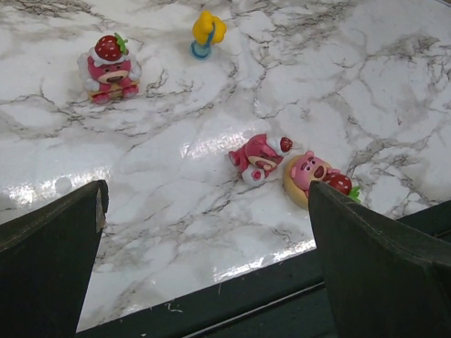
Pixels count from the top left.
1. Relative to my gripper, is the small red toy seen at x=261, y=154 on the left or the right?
right
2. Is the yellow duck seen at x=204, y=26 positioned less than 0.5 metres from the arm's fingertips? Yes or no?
yes
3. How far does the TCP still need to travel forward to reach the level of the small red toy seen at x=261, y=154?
4.8 inches
